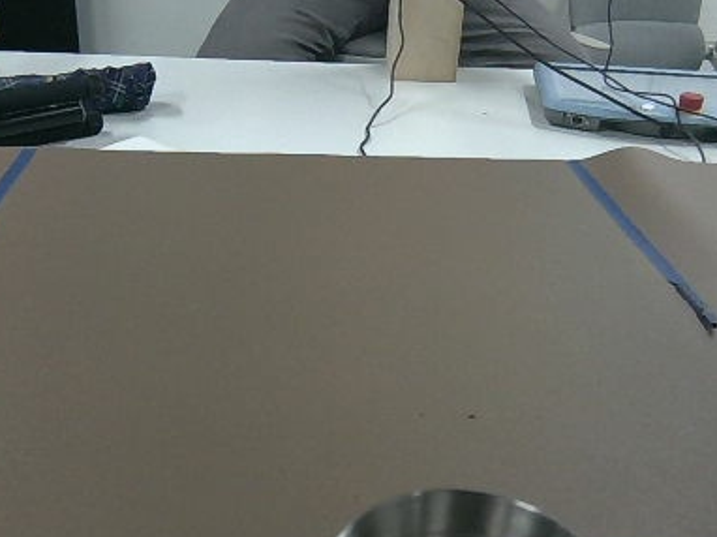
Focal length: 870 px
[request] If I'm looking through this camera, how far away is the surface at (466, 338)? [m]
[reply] I'd say 0.432 m.
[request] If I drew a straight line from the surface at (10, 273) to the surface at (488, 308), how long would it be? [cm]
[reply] Looks like 25.5 cm.
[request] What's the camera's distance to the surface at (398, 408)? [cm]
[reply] Close to 37.9 cm.
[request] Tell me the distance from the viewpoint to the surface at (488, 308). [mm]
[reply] Roughly 460 mm.
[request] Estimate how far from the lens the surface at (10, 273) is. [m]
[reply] The depth is 0.466 m.
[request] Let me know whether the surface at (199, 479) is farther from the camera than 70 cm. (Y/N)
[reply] N
